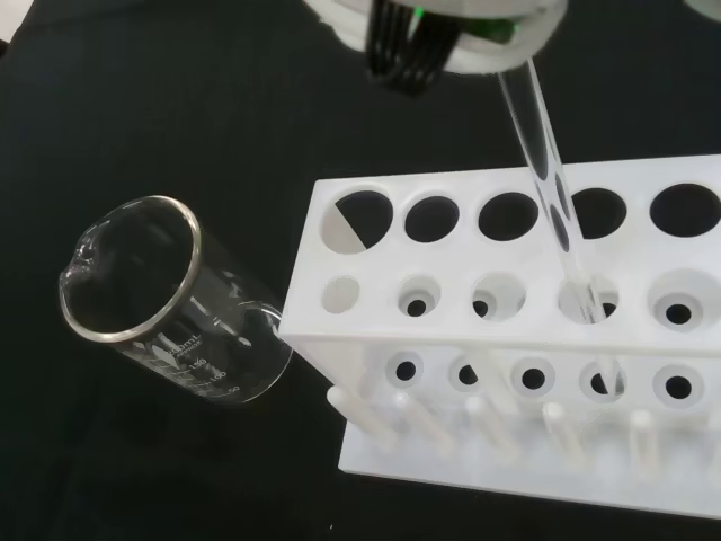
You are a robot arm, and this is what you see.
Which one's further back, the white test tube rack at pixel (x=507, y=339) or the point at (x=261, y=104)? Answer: The point at (x=261, y=104).
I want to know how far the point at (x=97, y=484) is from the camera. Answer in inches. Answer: 14.3 in.
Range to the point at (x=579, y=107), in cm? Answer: 36.9 cm.
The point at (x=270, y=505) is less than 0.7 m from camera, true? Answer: Yes.
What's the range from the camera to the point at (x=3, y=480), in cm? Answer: 38.7 cm.
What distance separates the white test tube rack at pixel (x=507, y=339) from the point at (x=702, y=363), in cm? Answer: 10.4 cm.
